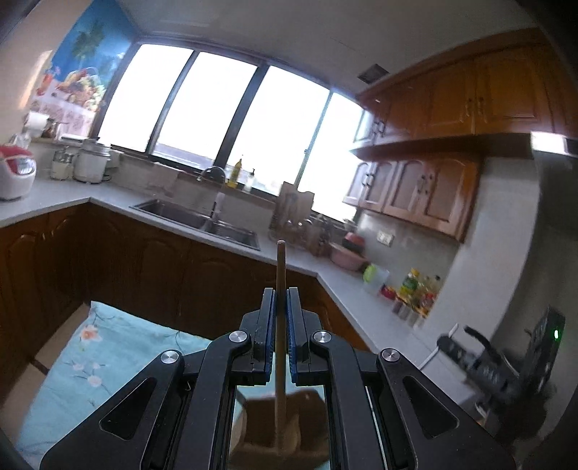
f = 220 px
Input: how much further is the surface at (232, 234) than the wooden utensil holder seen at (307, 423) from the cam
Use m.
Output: 1.14
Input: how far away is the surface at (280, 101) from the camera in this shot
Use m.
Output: 1.67
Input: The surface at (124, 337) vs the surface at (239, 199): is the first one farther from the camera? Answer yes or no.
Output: no
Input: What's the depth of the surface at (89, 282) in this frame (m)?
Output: 1.02
